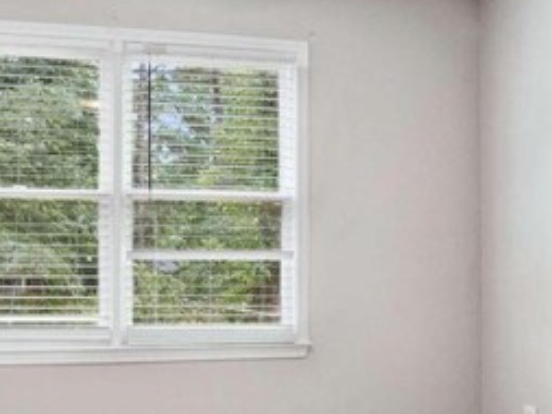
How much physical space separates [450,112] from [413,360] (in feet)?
4.23

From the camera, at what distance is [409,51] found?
373 cm

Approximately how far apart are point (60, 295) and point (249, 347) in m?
0.94

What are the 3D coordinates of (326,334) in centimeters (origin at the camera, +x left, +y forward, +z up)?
(-24, 349, -64)

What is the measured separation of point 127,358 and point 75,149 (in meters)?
1.00

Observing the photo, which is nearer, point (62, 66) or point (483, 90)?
point (62, 66)

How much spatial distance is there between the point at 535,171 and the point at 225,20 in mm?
1608

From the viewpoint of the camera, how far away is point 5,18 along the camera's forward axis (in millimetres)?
3084

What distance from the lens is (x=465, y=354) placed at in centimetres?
371

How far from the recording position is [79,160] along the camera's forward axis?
3.18 m

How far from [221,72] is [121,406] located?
1668mm

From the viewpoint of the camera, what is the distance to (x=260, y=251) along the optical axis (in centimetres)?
344

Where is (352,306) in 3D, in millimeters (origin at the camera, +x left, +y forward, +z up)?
(-367, 3530, -502)

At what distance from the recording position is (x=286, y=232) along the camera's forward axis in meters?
3.49

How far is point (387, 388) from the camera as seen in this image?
356 centimetres

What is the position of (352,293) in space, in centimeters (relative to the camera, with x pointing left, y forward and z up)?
(-37, 354, -44)

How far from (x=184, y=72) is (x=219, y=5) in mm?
368

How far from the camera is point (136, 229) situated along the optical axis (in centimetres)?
325

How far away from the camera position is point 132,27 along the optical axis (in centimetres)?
327
